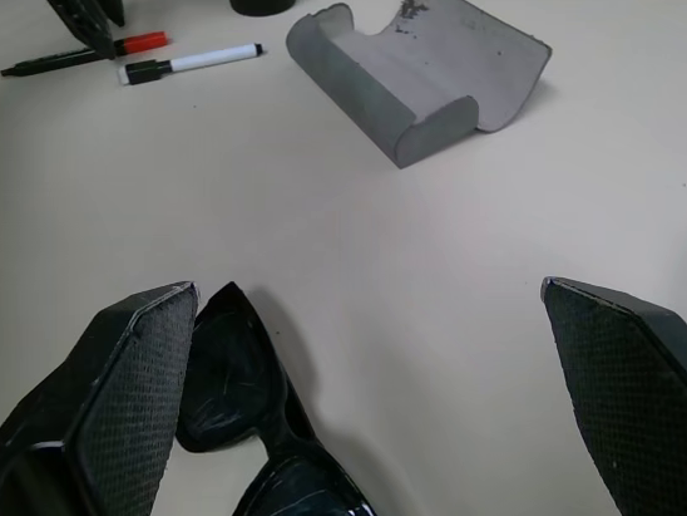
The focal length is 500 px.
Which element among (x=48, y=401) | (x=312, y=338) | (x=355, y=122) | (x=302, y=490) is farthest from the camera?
(x=355, y=122)

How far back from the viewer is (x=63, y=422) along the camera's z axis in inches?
2.18

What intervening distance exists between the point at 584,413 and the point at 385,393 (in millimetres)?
127

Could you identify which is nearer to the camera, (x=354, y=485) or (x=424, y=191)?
(x=354, y=485)

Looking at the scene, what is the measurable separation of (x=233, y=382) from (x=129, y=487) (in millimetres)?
131

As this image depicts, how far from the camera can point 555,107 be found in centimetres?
33.3

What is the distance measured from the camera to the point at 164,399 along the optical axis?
7.9 cm

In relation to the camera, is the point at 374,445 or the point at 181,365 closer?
the point at 181,365

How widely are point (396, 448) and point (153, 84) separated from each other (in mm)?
318

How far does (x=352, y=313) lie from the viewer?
23.5 cm

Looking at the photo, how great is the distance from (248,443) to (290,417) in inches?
0.94

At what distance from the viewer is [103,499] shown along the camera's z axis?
0.194 ft

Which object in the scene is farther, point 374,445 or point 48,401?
point 374,445

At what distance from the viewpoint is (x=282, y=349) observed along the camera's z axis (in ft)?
0.736

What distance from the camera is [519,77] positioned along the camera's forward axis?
0.320 m

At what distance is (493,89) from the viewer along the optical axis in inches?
13.21

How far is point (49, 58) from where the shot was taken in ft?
1.270

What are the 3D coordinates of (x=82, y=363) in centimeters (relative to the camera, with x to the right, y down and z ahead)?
(-3.5, 1.4, 6.4)

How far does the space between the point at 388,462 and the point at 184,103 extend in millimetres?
282

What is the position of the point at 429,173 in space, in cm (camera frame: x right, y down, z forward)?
(5.0, -4.9, 29.6)

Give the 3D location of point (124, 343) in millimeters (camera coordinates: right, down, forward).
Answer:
(-31, 12, 69)

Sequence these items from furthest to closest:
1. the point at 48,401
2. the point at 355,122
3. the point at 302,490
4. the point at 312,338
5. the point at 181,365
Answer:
the point at 355,122, the point at 312,338, the point at 302,490, the point at 181,365, the point at 48,401

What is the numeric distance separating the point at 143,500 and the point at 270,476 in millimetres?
111
